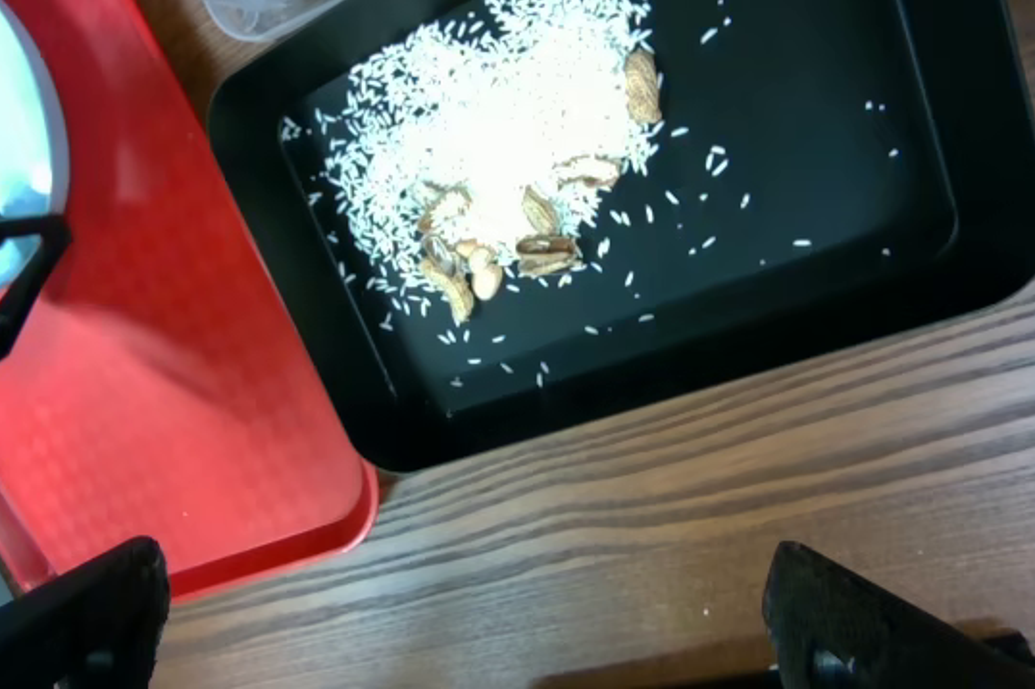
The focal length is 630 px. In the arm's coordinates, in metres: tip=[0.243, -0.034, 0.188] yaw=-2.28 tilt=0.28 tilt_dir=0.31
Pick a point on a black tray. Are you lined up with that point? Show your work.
Black tray: pixel (926, 224)
Where the gripper would land: (573, 302)
Gap right in the picture ≈ 0.130 m
Gap up in the picture ≈ 0.039 m
Picture right, in the arm's axes = (cos(yaw), sin(yaw)) = (cos(-2.28), sin(-2.28)) = (-0.651, -0.759)
Picture up, in the arm's axes = (-sin(yaw), cos(yaw)) = (0.759, -0.651)
Move = gap right × picture right + gap up × picture up = 0.130 × (-0.651, -0.759) + 0.039 × (0.759, -0.651) = (-0.055, -0.124) m
New position = tip + move = (0.243, -0.034) + (-0.055, -0.124) = (0.188, -0.158) m
Length of the move = √((-0.055)² + (-0.124)²) = 0.136 m
Lined up (within 0.02 m)? 0.136 ≥ 0.02, so no
